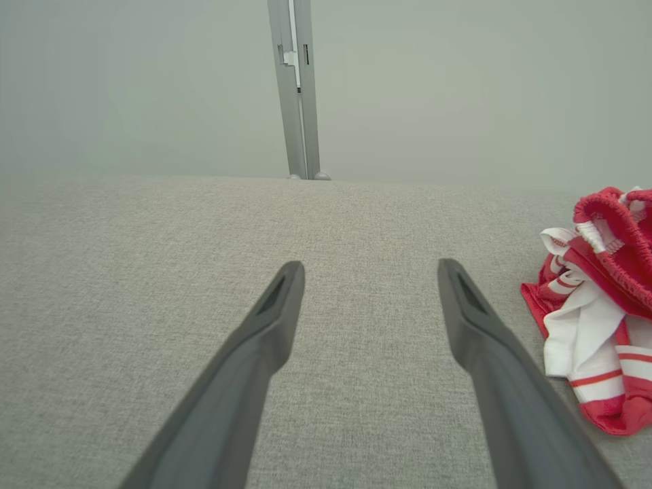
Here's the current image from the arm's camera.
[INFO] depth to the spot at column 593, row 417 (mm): 162
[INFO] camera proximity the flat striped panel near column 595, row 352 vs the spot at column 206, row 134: flat striped panel near column 595, row 352
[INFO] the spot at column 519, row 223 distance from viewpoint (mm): 340
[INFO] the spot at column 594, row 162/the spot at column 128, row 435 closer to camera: spot at column 128, row 435
